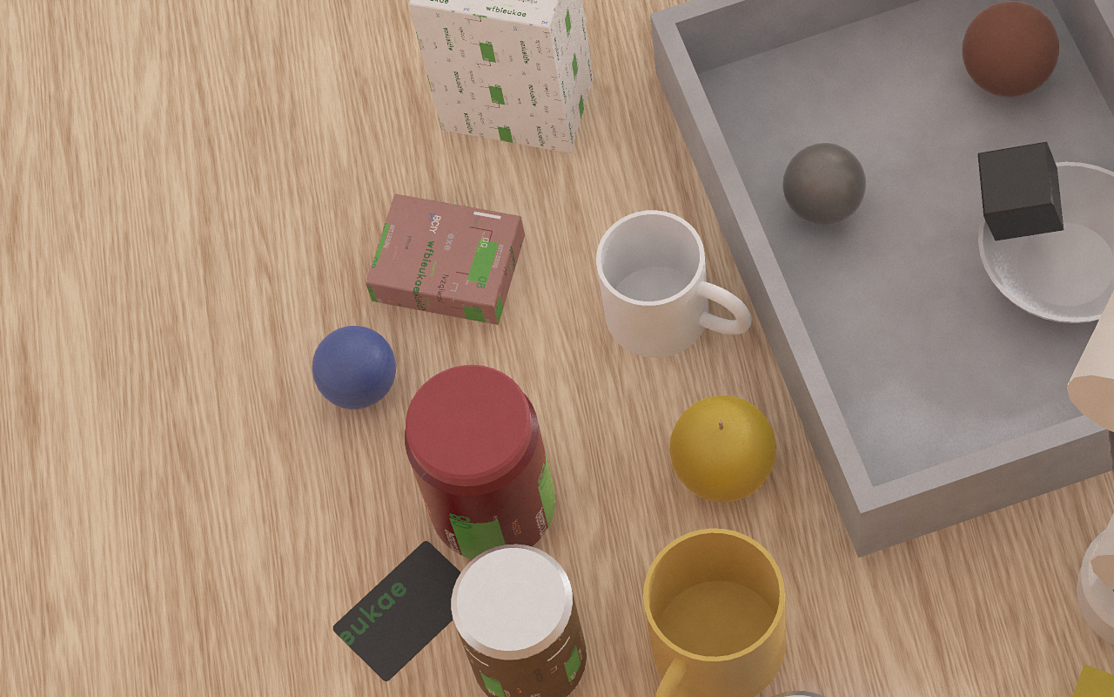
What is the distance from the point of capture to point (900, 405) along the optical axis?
159.1 cm

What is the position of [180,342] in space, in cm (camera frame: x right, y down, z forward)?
(-26.3, -0.4, 166.7)

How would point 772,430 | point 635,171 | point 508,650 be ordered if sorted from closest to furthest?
point 508,650, point 772,430, point 635,171

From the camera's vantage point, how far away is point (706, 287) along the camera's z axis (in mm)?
1570

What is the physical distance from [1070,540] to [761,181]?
0.335 m

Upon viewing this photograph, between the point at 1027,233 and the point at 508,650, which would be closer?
the point at 508,650

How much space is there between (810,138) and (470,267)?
26.1cm

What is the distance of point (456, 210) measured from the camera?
1661 mm

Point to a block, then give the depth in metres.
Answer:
[1020,191], 1.558 metres

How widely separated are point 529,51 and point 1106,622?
52.7cm

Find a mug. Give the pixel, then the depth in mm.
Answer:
(658, 273), 1652 mm

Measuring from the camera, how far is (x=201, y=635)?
1.568 metres

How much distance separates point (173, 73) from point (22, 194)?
0.470 feet

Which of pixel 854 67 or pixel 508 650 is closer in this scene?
pixel 508 650

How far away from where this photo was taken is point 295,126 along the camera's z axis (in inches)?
68.42

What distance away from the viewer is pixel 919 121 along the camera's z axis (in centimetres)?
168.7

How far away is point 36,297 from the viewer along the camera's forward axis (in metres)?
1.694

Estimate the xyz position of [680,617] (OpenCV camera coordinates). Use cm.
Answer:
(7.9, 17.3, 153.8)

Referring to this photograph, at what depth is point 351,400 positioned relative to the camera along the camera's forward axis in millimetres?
1596
